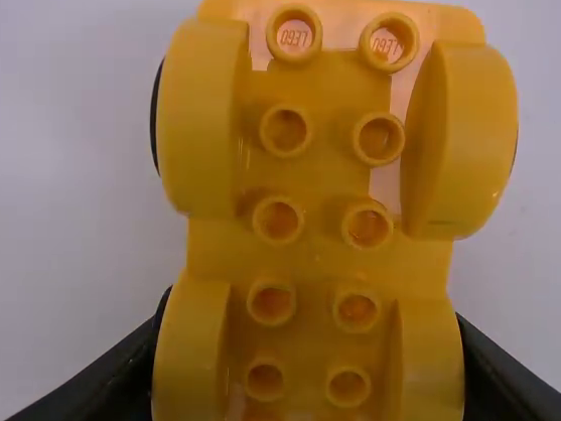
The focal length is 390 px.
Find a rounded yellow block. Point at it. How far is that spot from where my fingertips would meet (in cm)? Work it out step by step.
Where the fingertips would meet: pixel (301, 332), depth ≈ 9.5 cm
Rounded yellow block: pixel (462, 111), depth ≈ 5.8 cm
Forward = object depth - fingertip depth = 5.8 - 9.5 = -3.7 cm
Right of the fingertips ≈ 2.4 cm
Down from the fingertips ≈ -4.6 cm
Straight-line distance = sqrt(forward^2 + right^2 + down^2) = sqrt((-3.7)^2 + 2.4^2 + (-4.6)^2) = 6.4 cm
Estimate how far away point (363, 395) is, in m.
0.07
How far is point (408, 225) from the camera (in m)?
0.07
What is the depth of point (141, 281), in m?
0.12
